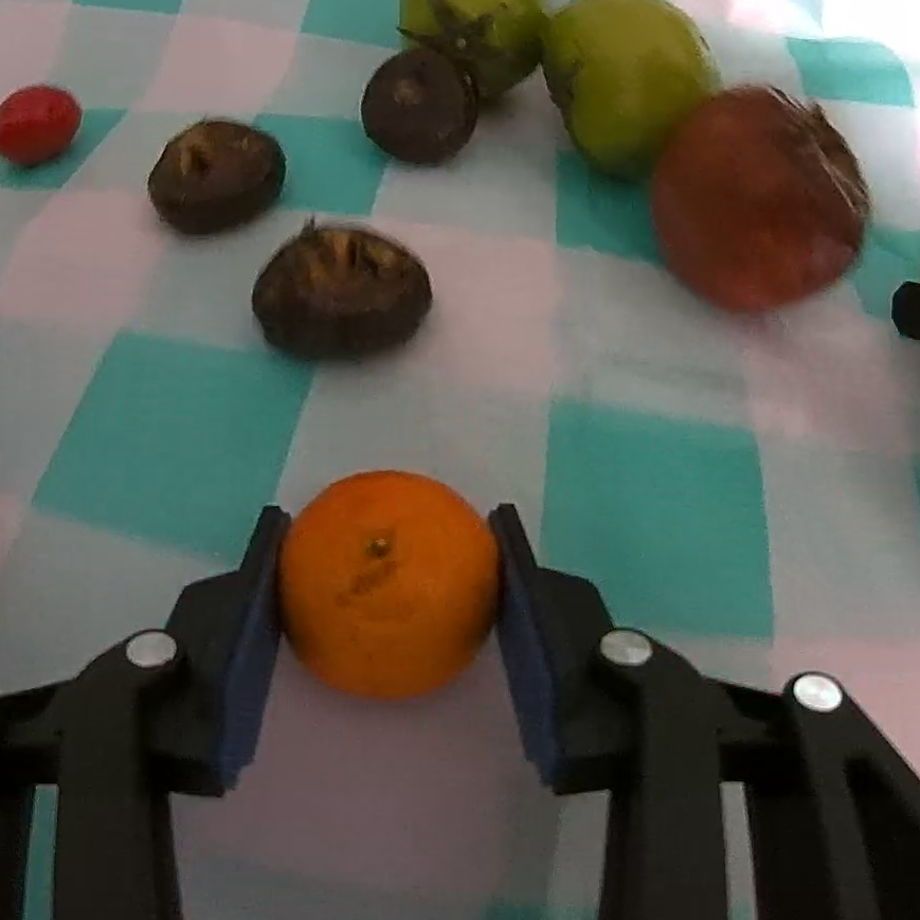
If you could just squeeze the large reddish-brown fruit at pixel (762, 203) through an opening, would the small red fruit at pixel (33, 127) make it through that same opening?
Yes.

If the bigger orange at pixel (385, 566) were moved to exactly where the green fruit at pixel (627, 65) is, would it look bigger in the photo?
No.

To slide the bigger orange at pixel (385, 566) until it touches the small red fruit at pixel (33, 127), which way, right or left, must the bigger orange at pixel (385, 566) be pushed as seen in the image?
Left.

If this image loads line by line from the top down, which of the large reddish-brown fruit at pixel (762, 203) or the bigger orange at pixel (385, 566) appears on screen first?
The large reddish-brown fruit.

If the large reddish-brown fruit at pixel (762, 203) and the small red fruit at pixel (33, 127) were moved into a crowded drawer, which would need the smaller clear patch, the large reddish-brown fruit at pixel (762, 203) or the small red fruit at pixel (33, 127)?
The small red fruit.

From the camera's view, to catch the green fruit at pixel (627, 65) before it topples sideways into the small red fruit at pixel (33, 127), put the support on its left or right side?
Left.

